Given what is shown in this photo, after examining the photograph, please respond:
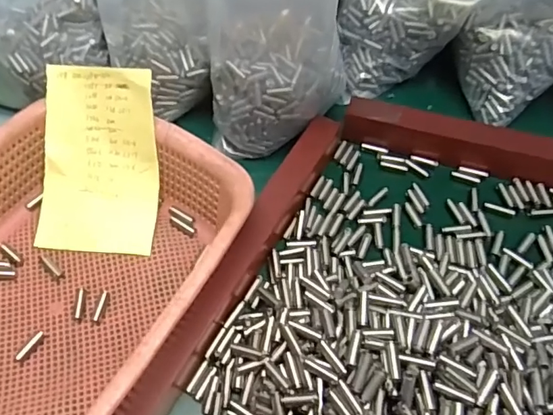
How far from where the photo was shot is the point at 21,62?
1.436 ft

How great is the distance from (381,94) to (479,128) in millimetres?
102

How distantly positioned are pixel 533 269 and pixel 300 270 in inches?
7.06

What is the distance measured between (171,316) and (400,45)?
340mm

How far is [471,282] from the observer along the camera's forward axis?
1.291ft

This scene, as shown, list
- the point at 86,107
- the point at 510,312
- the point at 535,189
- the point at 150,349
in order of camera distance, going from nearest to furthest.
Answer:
the point at 150,349 → the point at 510,312 → the point at 86,107 → the point at 535,189

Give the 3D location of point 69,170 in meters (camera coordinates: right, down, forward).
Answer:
(-0.180, -0.032, 0.420)

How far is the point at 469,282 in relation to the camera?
1.292 feet

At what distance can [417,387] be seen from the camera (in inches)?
13.11

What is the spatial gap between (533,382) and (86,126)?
379mm

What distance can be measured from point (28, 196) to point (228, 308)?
208 millimetres

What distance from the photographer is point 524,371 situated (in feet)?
1.108

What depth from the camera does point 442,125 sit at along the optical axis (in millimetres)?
478

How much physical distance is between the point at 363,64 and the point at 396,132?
0.084m

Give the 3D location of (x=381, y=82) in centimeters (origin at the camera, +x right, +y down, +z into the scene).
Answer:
(10.5, -12.9, 52.1)

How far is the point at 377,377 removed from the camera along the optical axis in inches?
13.02

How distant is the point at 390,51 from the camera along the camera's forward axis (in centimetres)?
49.1

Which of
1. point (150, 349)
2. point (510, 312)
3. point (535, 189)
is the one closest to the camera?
point (150, 349)

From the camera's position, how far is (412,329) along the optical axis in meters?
0.350

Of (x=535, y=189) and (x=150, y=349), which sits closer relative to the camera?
(x=150, y=349)

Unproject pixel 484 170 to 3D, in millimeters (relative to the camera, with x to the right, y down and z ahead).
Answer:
(182, -33, 462)

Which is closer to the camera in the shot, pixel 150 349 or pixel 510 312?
pixel 150 349

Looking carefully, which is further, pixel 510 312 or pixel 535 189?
pixel 535 189
